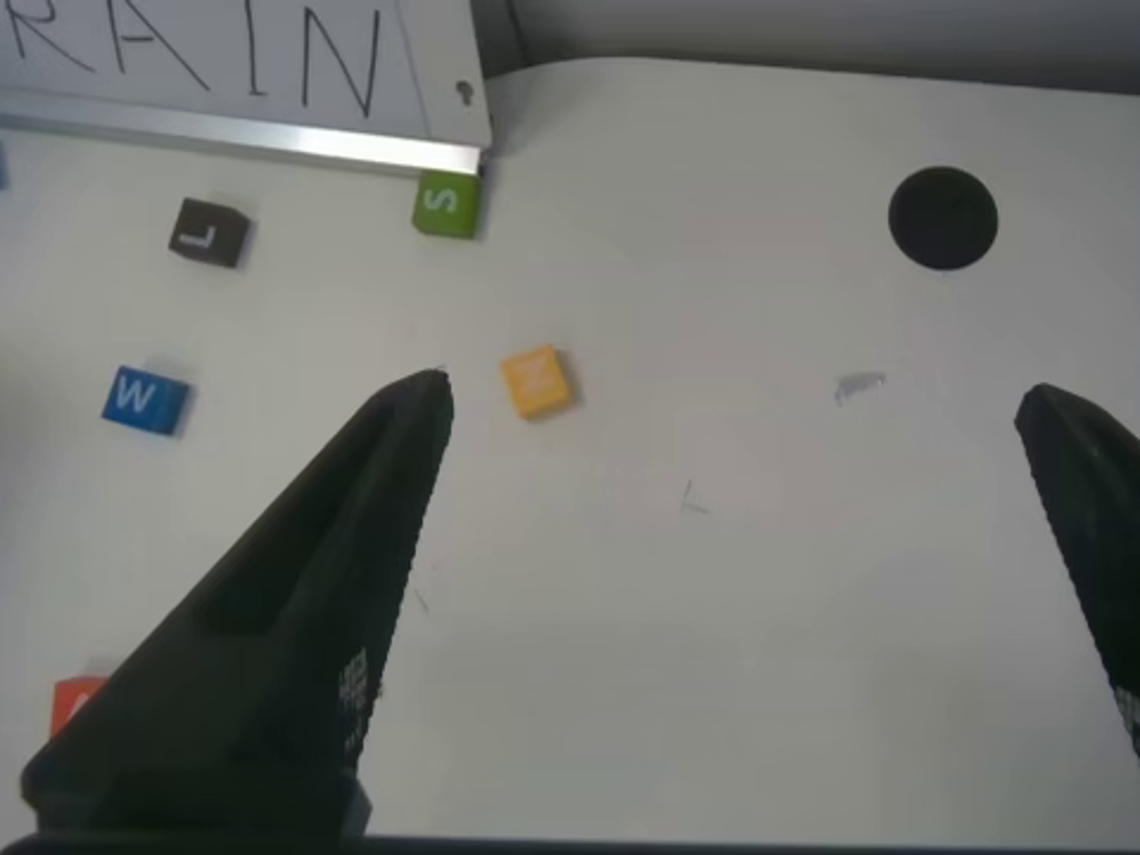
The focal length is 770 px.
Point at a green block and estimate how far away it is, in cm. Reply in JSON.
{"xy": [445, 217], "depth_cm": 40.5}
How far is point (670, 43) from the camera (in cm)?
44.6
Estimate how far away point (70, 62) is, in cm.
40.0
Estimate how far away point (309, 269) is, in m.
0.419
